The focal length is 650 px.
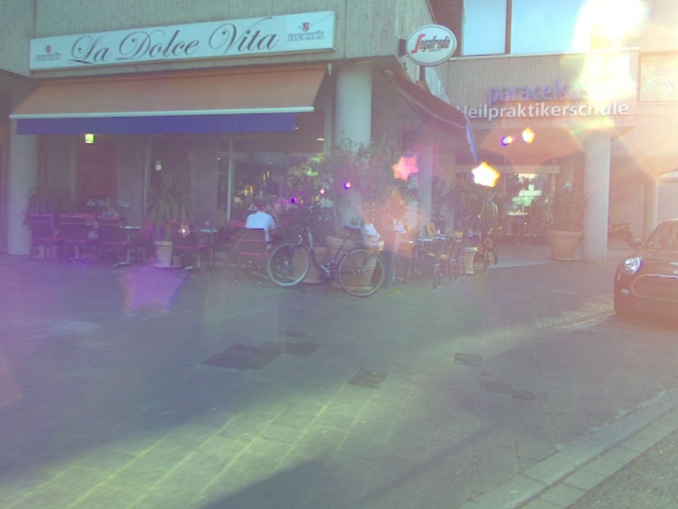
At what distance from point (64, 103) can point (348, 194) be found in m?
5.41

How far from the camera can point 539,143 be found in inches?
1047

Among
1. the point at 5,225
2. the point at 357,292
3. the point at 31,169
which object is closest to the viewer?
the point at 357,292

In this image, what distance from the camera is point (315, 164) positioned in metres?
10.3

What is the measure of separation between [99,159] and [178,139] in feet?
17.1

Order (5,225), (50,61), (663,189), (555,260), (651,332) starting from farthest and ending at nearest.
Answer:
(663,189) > (555,260) > (5,225) > (50,61) > (651,332)

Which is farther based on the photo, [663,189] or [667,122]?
[663,189]

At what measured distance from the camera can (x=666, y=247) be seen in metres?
10.2

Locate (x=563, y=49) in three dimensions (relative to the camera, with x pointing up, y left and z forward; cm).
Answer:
(535, -595, 1839)

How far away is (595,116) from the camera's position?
60.2 ft

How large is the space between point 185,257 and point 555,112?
1188 cm

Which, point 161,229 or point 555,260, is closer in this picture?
point 161,229

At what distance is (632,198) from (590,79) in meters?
25.1

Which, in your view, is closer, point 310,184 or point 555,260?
point 310,184

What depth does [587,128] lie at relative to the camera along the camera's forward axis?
1999cm

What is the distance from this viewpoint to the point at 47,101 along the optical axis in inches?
442

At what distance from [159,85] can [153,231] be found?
2.77m

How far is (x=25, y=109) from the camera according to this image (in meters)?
11.0

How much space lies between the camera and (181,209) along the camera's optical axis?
11.3 metres

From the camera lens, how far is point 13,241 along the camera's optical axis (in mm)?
12449

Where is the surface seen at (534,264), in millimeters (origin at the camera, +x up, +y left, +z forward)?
(-187, -4304, 15618)

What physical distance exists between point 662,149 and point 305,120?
18121 millimetres

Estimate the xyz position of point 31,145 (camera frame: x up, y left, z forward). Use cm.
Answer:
(214, 633, 1244)
